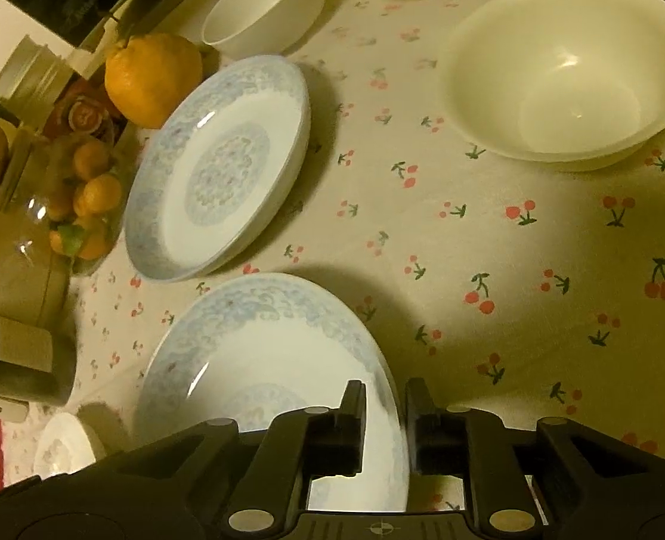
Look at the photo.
depth at the spot at pixel (577, 84) ... 18.1 cm
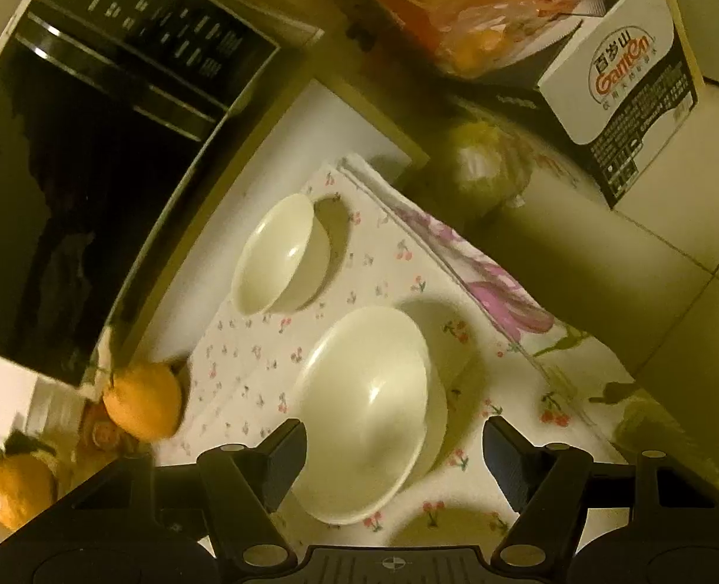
depth at the spot at pixel (229, 318) ... 46.3 cm
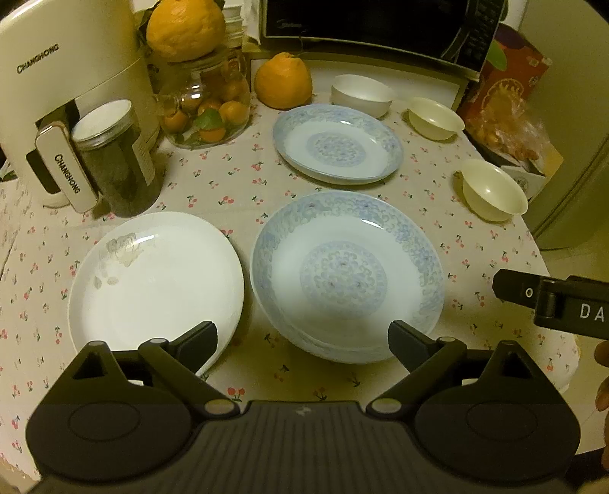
depth at the spot at pixel (74, 142) ... 18.7 cm
